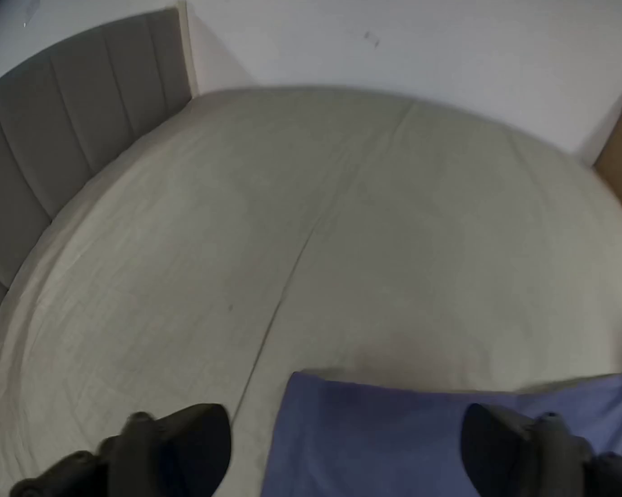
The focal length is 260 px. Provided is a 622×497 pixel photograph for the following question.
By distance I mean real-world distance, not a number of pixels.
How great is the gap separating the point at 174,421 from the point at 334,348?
0.133 metres

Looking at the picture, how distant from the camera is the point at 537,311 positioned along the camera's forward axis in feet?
0.602

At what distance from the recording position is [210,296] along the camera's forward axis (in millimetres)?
215

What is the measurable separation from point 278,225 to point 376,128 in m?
0.320

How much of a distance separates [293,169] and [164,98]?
62.2 cm

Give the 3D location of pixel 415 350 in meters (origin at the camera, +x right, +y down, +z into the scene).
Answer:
(0.079, 0.077, 0.172)

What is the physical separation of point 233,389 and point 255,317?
0.060m

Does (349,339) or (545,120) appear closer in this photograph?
(349,339)

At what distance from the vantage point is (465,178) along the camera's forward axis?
0.338 m

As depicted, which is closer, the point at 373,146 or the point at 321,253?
the point at 321,253

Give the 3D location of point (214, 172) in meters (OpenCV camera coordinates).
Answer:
(-0.142, -0.113, 0.355)

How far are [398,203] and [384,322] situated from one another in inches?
6.26

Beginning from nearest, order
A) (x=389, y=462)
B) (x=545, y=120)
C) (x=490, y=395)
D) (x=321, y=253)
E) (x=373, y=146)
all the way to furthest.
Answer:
(x=389, y=462) < (x=490, y=395) < (x=321, y=253) < (x=373, y=146) < (x=545, y=120)

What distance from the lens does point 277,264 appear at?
0.769 feet

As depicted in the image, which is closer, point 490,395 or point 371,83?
point 490,395

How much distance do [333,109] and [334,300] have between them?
0.482 metres

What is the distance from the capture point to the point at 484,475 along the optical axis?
0.046 metres

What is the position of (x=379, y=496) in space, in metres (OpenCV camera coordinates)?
(0.038, 0.154, 0.103)

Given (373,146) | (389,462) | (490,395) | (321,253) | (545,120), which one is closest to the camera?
(389,462)

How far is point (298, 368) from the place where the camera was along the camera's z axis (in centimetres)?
16.9

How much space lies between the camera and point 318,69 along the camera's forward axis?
68.7cm

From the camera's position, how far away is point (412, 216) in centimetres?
27.5

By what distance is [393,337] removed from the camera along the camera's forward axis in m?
0.181
